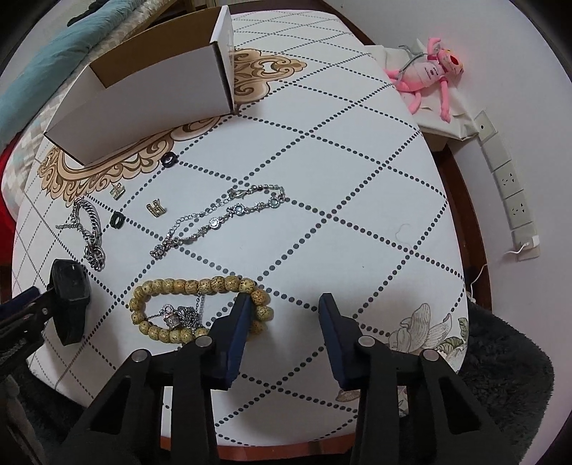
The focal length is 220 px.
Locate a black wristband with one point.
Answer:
(69, 296)

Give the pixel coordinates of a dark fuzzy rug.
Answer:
(507, 376)

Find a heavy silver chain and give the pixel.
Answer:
[89,228]

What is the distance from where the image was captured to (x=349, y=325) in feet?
0.292

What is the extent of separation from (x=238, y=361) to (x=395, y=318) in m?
0.099

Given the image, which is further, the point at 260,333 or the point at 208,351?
the point at 260,333

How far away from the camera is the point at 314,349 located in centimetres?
11.9

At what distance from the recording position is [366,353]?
0.230 feet

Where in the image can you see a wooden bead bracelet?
(192, 304)

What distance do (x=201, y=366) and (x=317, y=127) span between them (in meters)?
0.166

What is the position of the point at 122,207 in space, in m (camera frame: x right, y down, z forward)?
(-0.129, -0.028, 0.139)

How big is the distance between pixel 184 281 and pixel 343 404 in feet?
0.425

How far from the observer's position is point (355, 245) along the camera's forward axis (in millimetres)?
132

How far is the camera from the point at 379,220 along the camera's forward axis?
0.136 meters

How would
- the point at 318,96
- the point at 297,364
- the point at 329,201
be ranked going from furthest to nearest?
1. the point at 318,96
2. the point at 329,201
3. the point at 297,364

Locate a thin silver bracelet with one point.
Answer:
[221, 215]

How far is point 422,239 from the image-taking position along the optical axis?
0.435 ft

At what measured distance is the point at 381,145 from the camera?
14.8 centimetres

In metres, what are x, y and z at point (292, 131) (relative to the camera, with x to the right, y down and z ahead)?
(0.006, -0.084, 0.150)

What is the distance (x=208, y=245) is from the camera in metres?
0.133

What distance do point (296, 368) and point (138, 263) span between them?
0.413ft

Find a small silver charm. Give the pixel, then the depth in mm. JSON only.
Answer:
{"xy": [174, 316], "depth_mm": 122}

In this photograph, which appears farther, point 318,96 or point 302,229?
point 318,96
